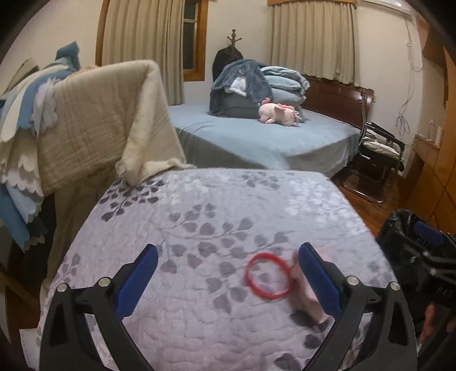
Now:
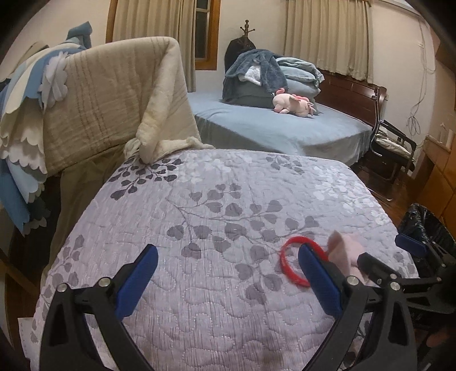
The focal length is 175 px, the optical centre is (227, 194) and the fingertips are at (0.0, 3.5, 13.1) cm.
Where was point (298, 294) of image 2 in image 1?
[261, 305]
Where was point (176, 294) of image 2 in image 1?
[156, 303]
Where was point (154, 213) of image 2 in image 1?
[138, 233]
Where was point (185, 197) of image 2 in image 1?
[165, 219]
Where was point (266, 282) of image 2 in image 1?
[232, 293]
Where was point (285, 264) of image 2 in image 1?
[251, 278]
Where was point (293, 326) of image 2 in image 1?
[255, 332]
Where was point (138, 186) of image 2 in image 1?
[125, 208]
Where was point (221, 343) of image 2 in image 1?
[192, 344]
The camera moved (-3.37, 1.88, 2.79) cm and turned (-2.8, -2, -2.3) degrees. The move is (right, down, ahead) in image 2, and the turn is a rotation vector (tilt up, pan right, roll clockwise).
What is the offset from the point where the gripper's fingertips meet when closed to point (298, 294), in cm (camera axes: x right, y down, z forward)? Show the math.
In image 1: (261, 305)
Lens distortion: too large to triangulate
Depth by eye ≈ 15.3 cm
Right of the camera ≈ 7.5 cm
Down from the camera ≈ 10.7 cm
From the fingertips = (right, down, depth) - fingertips = (7.5, 10.7, 15.3) - (0.0, 3.5, 13.1) = (7.5, 7.2, 2.2) cm
Between the fingers? no
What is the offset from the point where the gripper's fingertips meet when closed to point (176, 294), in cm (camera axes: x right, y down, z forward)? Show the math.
In image 1: (156, 303)
Lens distortion: too large to triangulate
Depth by eye ≈ 15.0 cm
Right of the camera ≈ -5.2 cm
Down from the camera ≈ 10.0 cm
From the fingertips = (right, down, depth) - fingertips = (-5.2, 10.0, 15.0) - (0.0, 3.5, 13.1) = (-5.2, 6.5, 1.9) cm
Between the fingers? no
